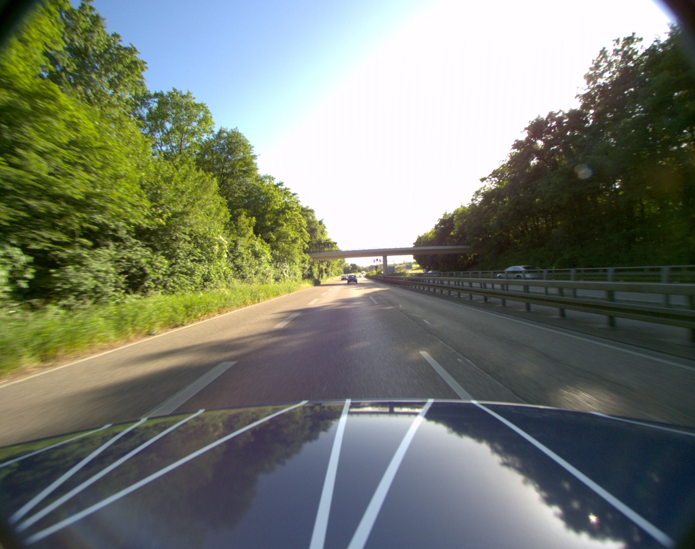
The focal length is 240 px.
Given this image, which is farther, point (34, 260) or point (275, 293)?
point (275, 293)

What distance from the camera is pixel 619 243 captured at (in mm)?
21216

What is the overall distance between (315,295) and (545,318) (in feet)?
51.1

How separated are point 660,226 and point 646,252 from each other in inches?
187

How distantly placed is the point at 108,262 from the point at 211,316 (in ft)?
13.5

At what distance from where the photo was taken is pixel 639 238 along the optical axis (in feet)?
66.7

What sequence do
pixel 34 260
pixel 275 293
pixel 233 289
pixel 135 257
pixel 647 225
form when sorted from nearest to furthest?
pixel 34 260
pixel 135 257
pixel 233 289
pixel 275 293
pixel 647 225

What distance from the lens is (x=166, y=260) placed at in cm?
1203

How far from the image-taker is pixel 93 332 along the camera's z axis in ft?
18.2

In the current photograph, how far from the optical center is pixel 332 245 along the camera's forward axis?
193 feet

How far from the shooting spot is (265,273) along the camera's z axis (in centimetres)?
2333

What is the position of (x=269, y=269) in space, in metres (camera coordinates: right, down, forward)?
(-7.84, -0.82, 23.96)

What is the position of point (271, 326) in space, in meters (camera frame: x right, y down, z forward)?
(-2.64, 1.67, 8.37)

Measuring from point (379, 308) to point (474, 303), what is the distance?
455cm

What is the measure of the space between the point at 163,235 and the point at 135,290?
10.1ft

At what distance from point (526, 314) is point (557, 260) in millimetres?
26625

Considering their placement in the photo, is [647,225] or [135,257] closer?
[135,257]

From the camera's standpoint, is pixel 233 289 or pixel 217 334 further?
pixel 233 289

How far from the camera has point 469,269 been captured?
178 ft

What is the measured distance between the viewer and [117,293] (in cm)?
997

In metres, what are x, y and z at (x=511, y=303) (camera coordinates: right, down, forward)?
(5.71, 0.93, 8.56)

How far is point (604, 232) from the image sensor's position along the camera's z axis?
22258mm

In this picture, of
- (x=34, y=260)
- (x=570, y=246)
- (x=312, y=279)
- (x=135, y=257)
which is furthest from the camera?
(x=312, y=279)
